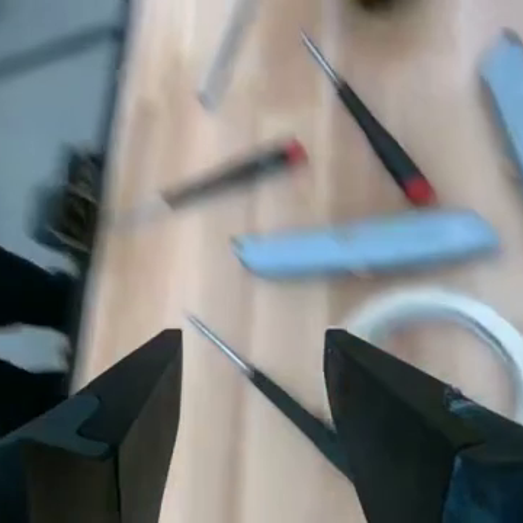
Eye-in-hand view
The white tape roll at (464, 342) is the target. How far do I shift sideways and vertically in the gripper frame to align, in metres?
right by 0.123; down by 0.069
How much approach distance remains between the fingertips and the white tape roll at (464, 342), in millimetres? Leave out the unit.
119
